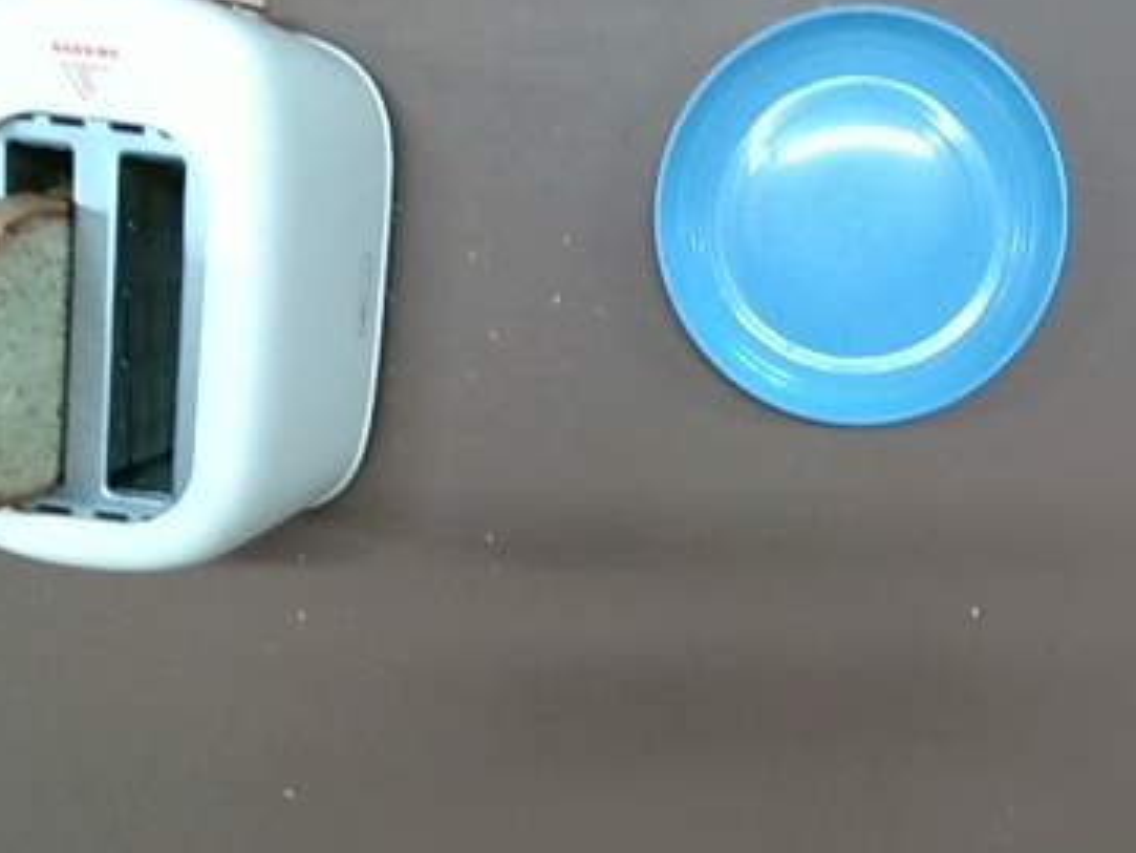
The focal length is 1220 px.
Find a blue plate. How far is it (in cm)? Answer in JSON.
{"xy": [866, 199], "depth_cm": 59.9}
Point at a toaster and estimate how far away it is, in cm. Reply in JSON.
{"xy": [215, 143], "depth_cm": 44.3}
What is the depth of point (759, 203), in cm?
59.9
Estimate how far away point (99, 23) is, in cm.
43.4
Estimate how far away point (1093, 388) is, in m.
0.62
